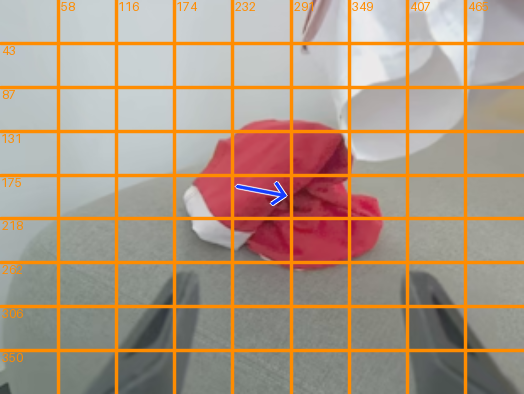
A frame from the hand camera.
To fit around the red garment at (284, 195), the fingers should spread 12.2 centimeters.
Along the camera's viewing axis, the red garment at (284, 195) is 43.9 centimeters out.
